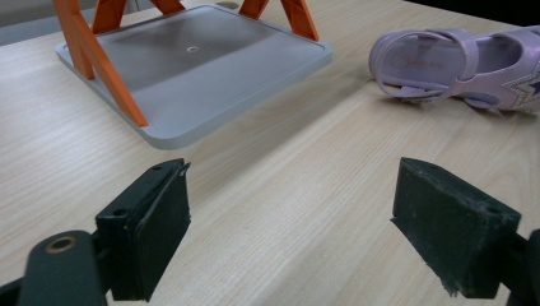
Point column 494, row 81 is 4.2cm above the table.
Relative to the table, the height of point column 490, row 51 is 5.5cm.
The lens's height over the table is 15.0cm.
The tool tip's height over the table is 6.6cm.
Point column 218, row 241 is 0.0cm above the table.
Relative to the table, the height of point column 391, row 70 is 2.0cm.
